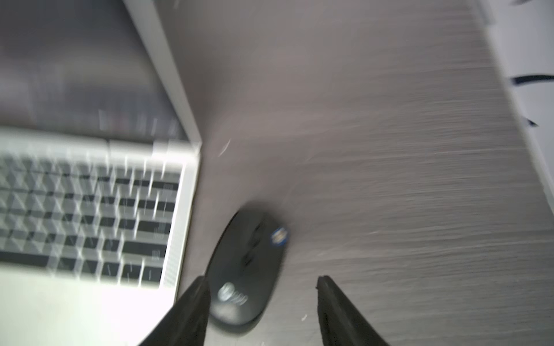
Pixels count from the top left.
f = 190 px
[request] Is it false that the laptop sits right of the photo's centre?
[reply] yes
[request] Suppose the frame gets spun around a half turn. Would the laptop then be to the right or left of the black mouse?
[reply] right
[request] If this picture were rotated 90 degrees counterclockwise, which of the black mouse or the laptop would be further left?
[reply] the laptop
